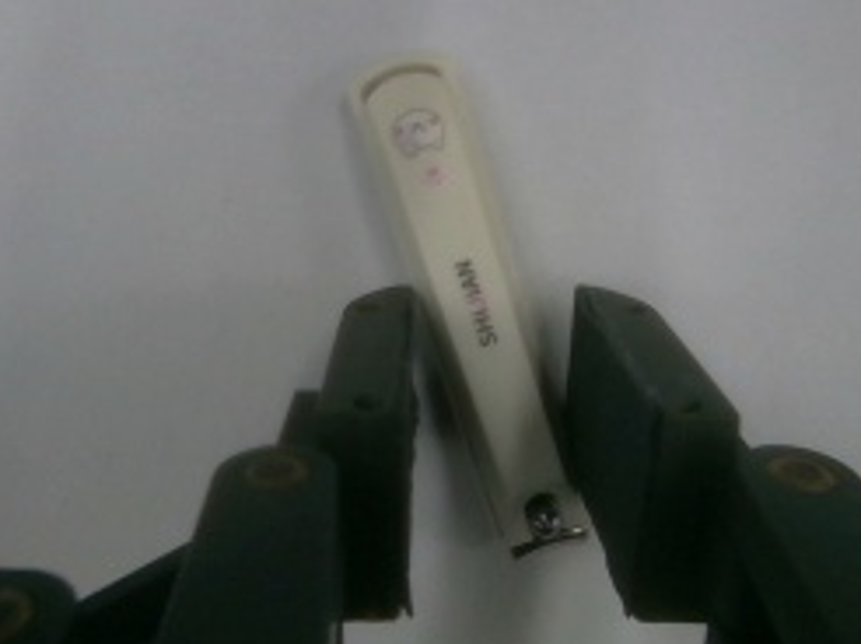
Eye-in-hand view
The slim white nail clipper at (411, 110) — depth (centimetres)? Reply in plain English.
The slim white nail clipper at (411, 110) is at a depth of 10.9 centimetres.
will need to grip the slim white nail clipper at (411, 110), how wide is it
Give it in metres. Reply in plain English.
To fit around the slim white nail clipper at (411, 110), the fingers should spread 0.011 metres.
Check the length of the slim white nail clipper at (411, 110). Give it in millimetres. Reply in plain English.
A ruler laid along the slim white nail clipper at (411, 110) would read about 71 millimetres.
